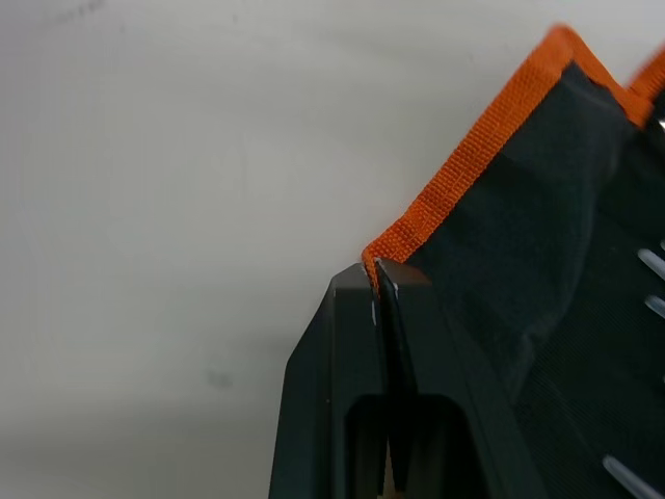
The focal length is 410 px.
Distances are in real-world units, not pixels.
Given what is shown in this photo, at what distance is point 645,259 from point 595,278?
0.02 meters

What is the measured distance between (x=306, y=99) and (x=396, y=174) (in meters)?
0.03

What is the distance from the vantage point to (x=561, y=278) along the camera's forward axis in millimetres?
106

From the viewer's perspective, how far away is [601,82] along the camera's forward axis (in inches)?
4.85

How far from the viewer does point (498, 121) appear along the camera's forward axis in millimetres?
112

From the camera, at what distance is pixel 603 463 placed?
0.09m

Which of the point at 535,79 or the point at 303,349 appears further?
the point at 535,79

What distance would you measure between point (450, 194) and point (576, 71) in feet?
0.19

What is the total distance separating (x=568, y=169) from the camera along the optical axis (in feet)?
0.37

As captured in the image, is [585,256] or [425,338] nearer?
[425,338]

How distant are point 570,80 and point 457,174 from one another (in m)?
0.05

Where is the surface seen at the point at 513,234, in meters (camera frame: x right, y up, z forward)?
(0.048, 0.003, 0.108)

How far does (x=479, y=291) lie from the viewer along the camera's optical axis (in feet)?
0.34

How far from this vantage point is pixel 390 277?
0.262ft

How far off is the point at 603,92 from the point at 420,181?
70mm

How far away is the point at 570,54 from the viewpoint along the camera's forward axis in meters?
0.12

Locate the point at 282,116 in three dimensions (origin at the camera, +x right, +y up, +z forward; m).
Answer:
(-0.014, 0.036, 0.114)

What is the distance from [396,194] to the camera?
106 millimetres

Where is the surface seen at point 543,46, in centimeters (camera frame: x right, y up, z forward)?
(6.1, 5.8, 11.7)

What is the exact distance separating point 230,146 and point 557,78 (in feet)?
0.32

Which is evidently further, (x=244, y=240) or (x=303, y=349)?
(x=244, y=240)
